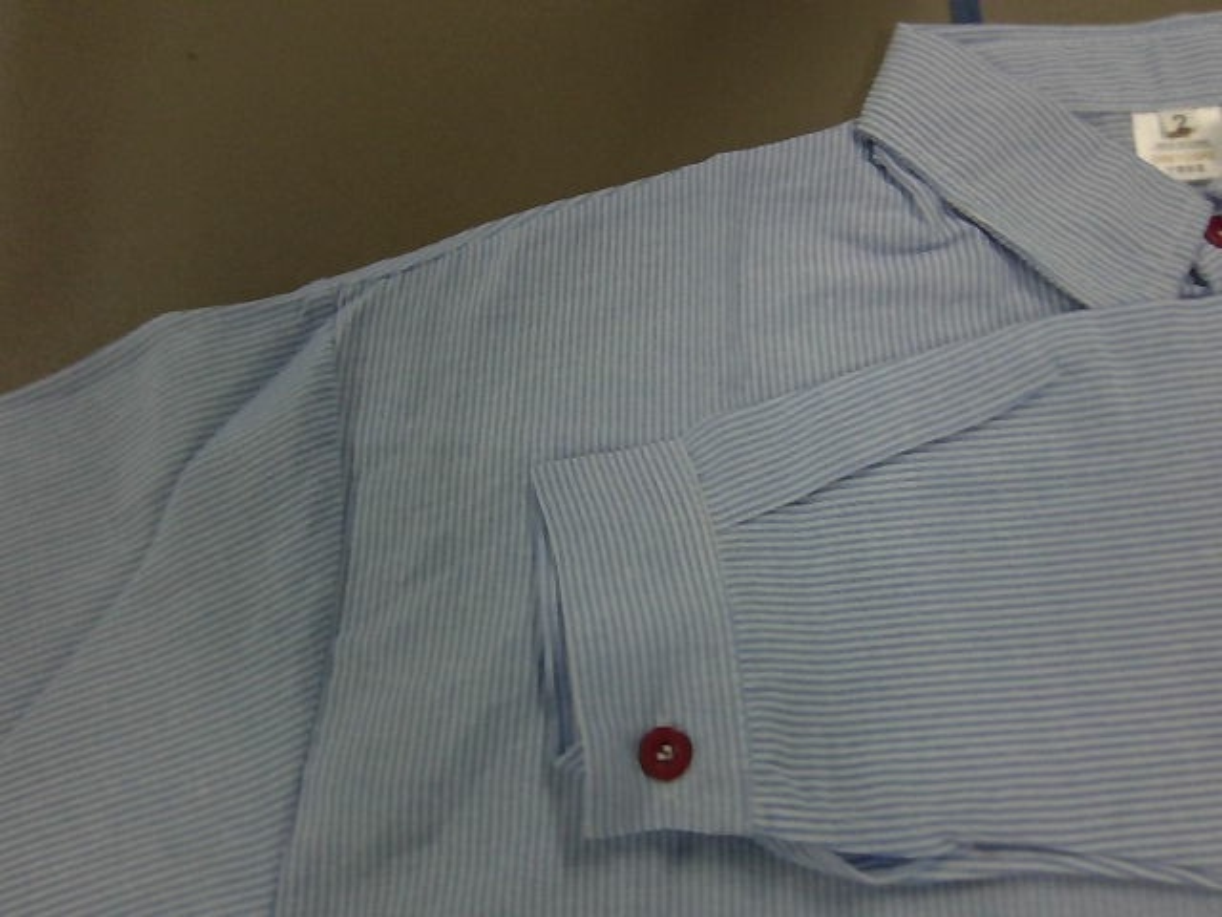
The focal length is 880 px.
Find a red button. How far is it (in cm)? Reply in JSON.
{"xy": [663, 753], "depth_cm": 22.1}
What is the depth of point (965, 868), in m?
0.20
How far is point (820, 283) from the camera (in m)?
0.27
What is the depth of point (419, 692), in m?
0.24
